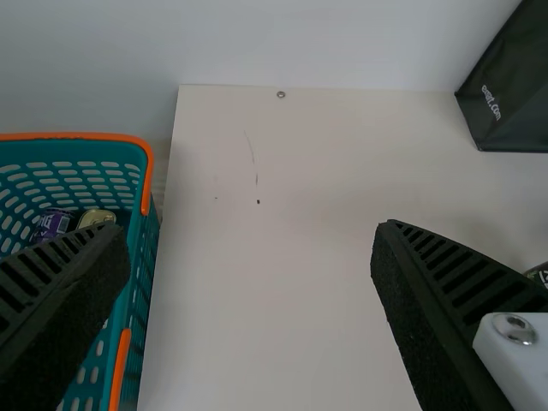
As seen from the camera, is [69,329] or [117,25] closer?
[69,329]

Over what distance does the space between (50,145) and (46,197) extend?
0.361 ft

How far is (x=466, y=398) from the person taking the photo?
0.06m

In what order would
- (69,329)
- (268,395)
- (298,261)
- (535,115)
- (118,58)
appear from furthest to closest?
(118,58), (535,115), (298,261), (268,395), (69,329)

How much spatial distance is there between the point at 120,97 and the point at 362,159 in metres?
0.42

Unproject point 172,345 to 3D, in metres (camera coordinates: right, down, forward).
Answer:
(-0.110, 0.157, 0.359)

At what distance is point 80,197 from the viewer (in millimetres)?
515

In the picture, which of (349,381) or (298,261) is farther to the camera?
(298,261)

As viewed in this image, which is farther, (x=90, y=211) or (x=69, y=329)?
(x=90, y=211)

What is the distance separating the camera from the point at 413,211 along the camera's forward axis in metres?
0.46

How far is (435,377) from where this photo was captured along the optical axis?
0.07 m

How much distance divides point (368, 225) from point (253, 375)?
23.1 centimetres

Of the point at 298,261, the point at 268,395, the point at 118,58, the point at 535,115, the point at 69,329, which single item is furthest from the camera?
the point at 118,58

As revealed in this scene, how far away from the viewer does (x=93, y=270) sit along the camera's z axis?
0.301 ft

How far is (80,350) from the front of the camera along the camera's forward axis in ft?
0.28

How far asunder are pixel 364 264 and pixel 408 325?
1.130 ft

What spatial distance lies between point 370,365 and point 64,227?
465 mm

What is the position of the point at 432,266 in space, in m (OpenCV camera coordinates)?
(0.043, 0.018, 0.090)

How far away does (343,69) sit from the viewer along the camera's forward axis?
1.762ft

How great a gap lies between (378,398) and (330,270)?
0.14 meters

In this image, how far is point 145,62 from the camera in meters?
0.51

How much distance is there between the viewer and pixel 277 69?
532 millimetres

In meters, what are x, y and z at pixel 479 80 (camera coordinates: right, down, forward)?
(0.326, -0.191, 0.527)
